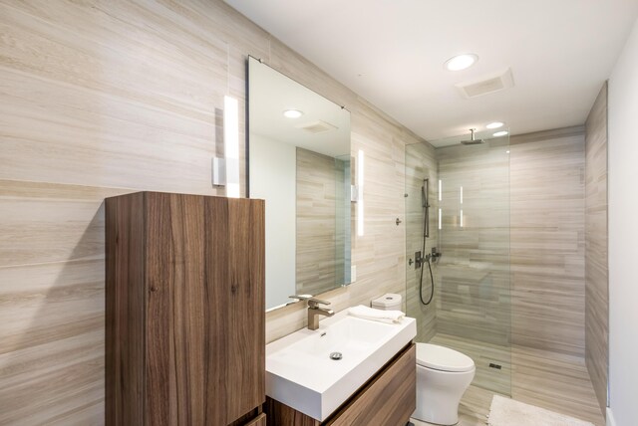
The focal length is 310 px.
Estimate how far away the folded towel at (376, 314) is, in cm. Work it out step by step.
Opposite edges: (348, 310), (403, 318)
Real span ≈ 36.5 cm
Apparent span = √((403 - 348)² + (318 - 310)²) = 56 px
Depth = focal length × real span / apparent span = 310 × 36.5 / 56 = 202.1 cm
